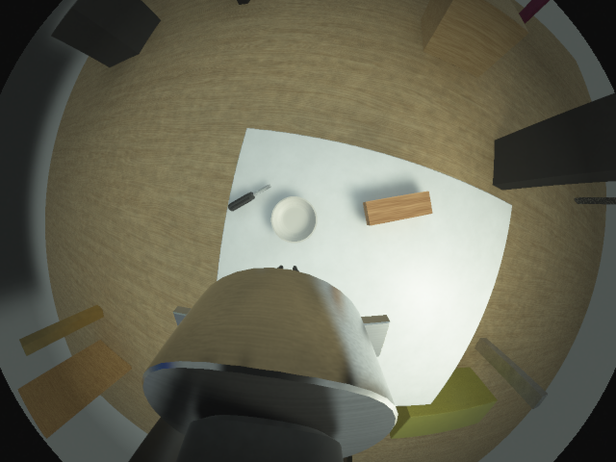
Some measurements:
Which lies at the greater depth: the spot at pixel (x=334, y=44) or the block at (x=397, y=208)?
The spot at pixel (x=334, y=44)

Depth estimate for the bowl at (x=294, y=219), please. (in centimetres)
42.7 cm

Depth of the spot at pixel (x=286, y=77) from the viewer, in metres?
1.045 m

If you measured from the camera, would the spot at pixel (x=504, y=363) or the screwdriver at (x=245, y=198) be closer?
The screwdriver at (x=245, y=198)

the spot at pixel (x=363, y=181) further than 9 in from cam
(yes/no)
Yes

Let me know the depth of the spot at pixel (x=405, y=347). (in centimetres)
43.5 cm

